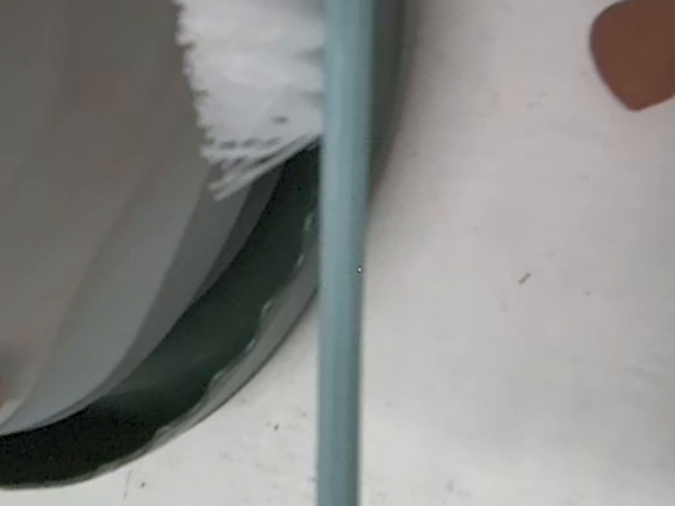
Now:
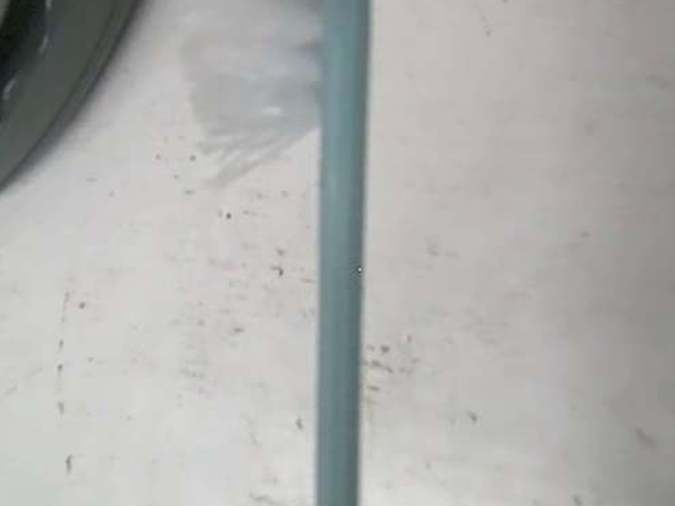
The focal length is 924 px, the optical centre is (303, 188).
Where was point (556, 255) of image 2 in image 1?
out of view
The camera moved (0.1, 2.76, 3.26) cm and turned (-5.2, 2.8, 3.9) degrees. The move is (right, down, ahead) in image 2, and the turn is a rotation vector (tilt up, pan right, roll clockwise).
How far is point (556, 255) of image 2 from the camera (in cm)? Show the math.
Same point in image 1: out of view, so can't triangulate
Depth by eye ~ 15.1 cm
